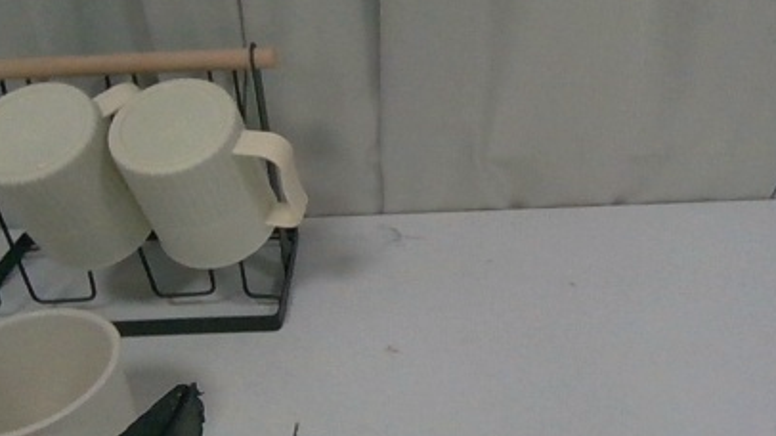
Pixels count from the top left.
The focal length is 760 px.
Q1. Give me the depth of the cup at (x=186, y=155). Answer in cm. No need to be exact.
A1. 42

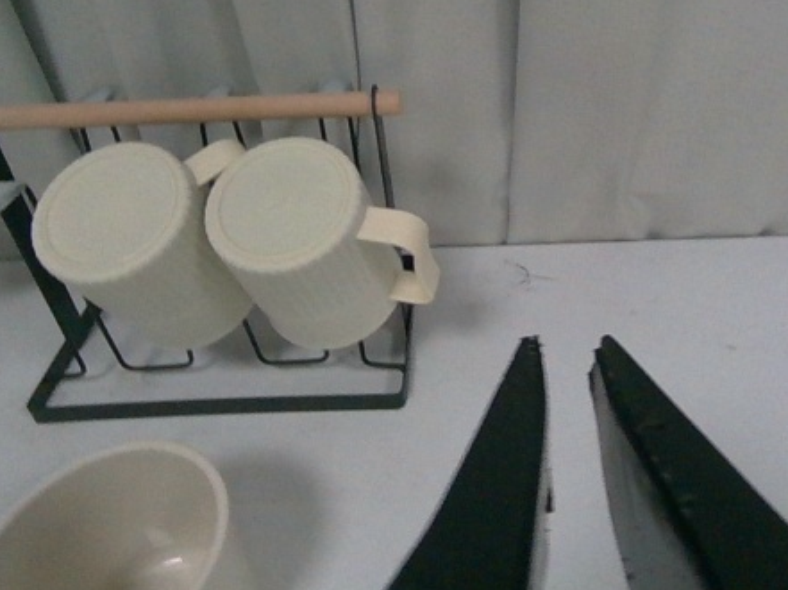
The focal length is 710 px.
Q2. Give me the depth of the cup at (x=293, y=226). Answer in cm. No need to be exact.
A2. 32

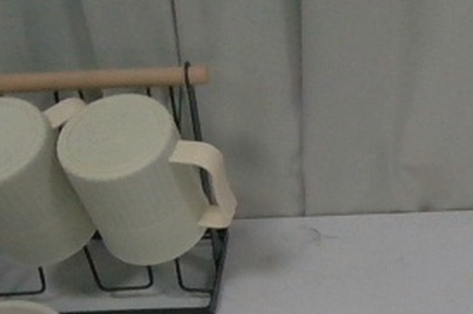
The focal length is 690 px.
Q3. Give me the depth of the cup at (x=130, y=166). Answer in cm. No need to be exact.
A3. 42

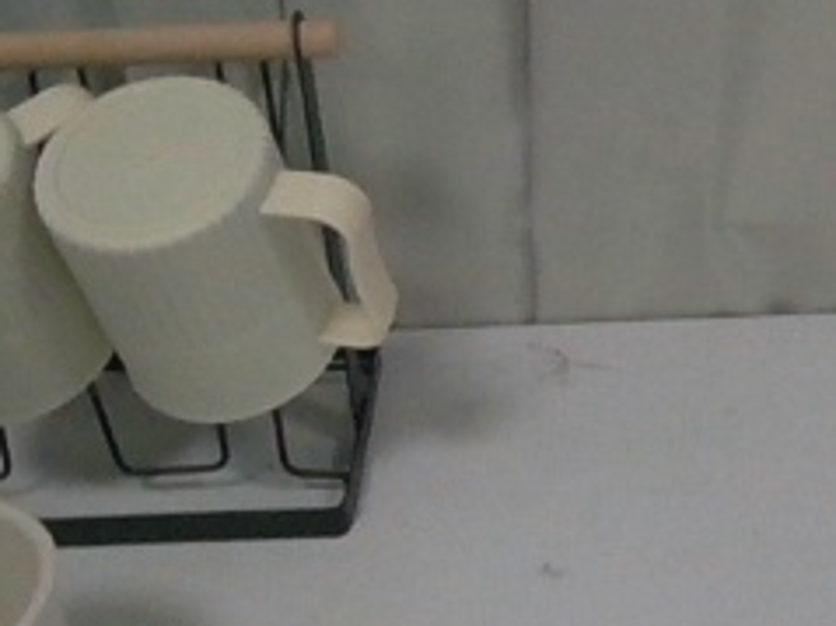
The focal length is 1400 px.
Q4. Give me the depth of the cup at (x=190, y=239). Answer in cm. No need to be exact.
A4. 42

